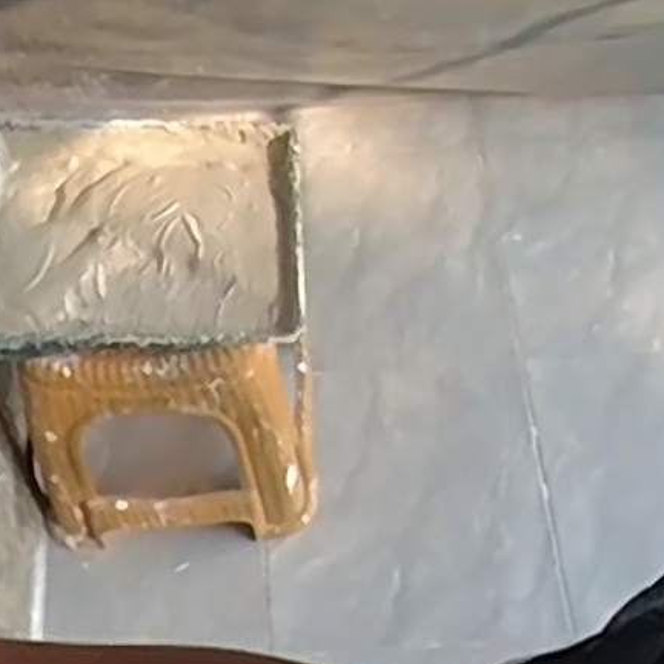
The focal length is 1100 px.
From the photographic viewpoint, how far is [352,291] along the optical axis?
1.814 m

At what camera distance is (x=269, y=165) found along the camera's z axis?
123.6cm

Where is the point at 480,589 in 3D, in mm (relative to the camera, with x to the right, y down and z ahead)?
(194, 336, 1490)

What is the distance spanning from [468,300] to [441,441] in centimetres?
23.9

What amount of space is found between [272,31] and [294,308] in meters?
0.557

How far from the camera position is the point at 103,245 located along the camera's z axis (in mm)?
1193

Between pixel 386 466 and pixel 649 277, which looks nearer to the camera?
pixel 386 466

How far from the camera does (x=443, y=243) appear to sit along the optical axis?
1.723m

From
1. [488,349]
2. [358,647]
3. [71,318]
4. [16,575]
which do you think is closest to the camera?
[71,318]

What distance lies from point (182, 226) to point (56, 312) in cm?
16.3

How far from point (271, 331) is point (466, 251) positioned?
0.653 meters

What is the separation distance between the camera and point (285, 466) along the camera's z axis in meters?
1.380

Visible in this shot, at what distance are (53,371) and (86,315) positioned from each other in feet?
0.221

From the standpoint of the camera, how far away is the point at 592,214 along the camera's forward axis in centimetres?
174.0

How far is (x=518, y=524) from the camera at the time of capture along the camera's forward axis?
5.013ft

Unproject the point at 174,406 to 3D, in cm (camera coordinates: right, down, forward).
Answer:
(-17.1, 8.0, 120.3)

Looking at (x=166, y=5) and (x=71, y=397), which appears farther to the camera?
(x=166, y=5)

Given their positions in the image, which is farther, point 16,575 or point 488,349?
point 488,349

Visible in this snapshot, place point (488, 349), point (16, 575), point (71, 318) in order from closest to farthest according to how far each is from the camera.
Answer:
point (71, 318) < point (16, 575) < point (488, 349)

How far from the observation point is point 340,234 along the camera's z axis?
5.905 ft

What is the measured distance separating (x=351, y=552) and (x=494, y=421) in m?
0.273

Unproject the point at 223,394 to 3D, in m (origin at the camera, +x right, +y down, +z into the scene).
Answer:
(-0.118, 0.067, 1.204)

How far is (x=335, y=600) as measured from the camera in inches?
59.34
